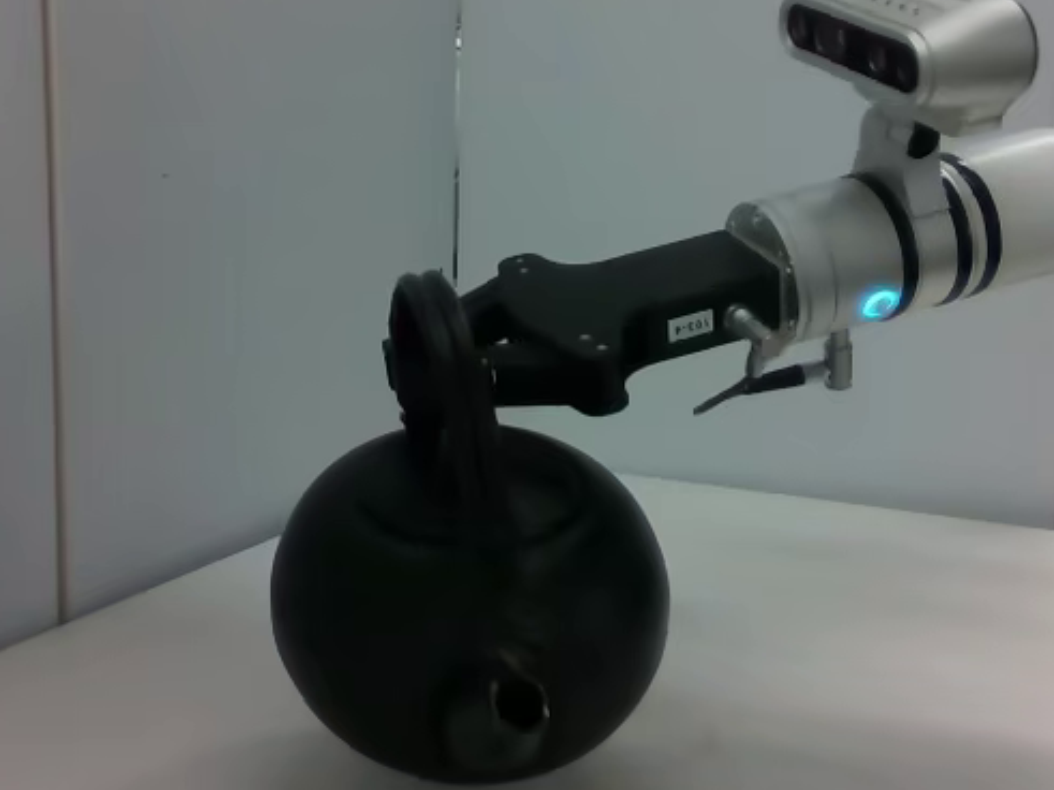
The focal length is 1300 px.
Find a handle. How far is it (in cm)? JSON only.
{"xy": [462, 449], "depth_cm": 38.5}
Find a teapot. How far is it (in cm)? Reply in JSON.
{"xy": [466, 600], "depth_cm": 37.5}
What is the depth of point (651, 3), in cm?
85.9
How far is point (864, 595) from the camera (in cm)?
65.4
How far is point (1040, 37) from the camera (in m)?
0.758
